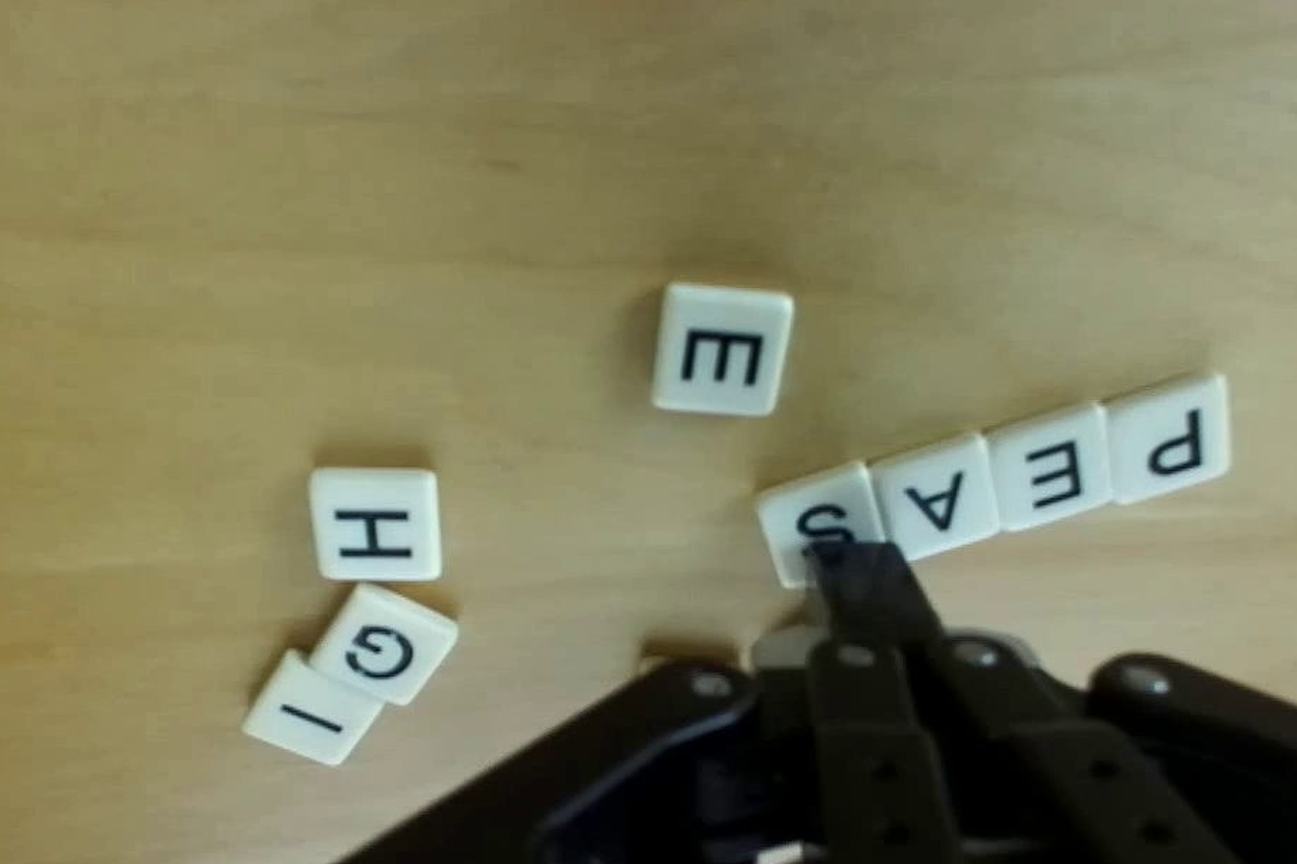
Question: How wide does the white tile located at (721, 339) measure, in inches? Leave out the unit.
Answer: 0.7

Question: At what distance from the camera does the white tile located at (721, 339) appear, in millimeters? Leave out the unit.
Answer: 150

